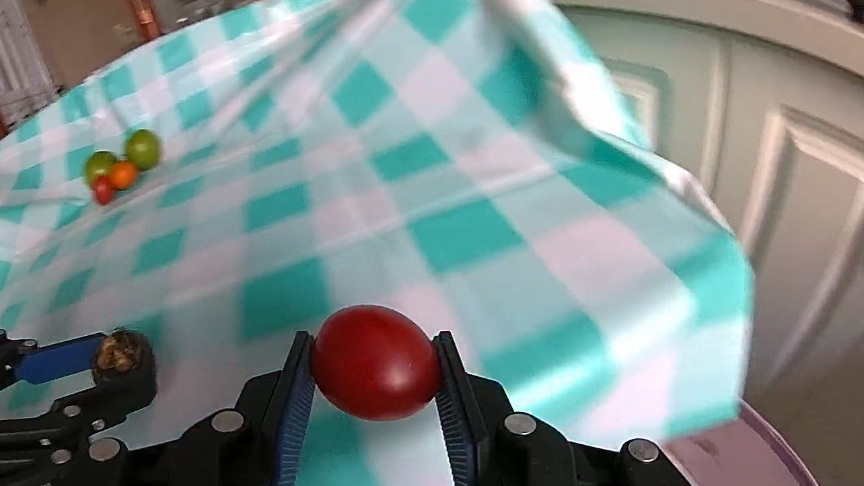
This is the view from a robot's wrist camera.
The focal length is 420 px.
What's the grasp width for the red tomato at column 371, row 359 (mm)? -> 35 mm.
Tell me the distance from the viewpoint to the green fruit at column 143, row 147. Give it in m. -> 0.512 m.
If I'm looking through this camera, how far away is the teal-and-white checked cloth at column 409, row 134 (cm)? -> 36.1 cm.
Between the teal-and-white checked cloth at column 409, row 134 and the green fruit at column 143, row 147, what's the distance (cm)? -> 38.8 cm.
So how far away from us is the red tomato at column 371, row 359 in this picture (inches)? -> 4.2 in.
